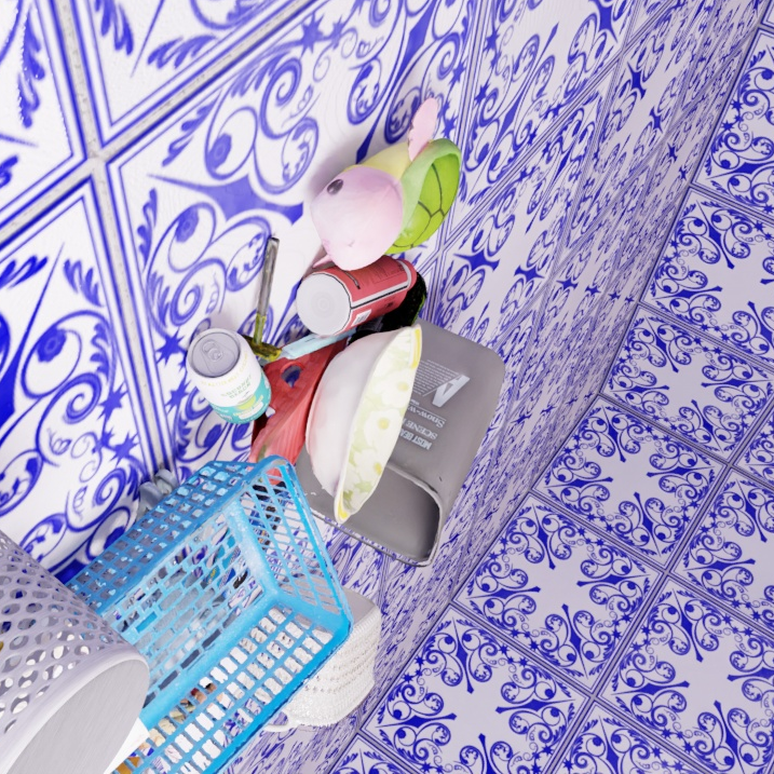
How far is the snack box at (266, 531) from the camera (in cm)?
114.4
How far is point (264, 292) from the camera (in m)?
0.837
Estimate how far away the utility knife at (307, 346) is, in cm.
92.6
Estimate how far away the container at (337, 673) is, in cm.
137.1
